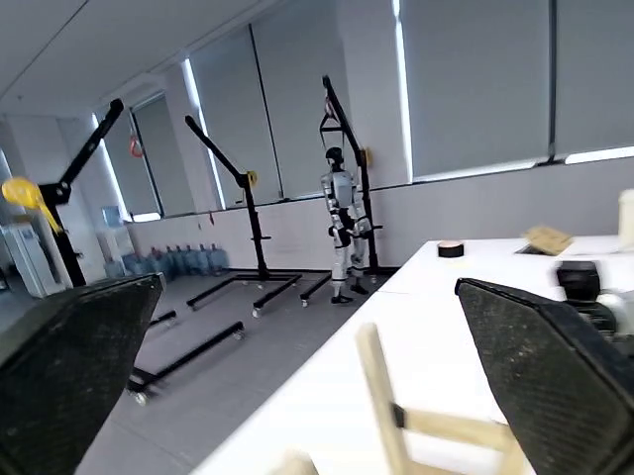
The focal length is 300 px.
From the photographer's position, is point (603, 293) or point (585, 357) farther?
point (603, 293)

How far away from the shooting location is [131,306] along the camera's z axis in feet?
0.26

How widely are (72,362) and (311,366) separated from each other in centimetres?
59.1

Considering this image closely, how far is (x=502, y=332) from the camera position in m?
0.07

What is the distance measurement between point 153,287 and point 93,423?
1.49 inches

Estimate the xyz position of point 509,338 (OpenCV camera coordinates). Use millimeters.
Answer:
(47, 19, 73)

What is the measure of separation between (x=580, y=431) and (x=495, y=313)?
3.0 cm

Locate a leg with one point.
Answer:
(381, 406)

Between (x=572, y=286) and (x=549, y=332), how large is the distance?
31.4 cm

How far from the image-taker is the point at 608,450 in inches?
1.85

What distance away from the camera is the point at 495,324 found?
0.08m

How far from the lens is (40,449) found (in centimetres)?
5.1

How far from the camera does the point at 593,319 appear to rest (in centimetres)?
28.9

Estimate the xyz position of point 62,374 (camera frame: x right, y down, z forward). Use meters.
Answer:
(-0.049, 0.022, 0.058)

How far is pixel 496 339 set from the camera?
7.8cm

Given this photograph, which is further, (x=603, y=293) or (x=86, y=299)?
(x=603, y=293)

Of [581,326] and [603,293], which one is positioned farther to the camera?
[603,293]

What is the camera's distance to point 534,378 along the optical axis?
0.212ft
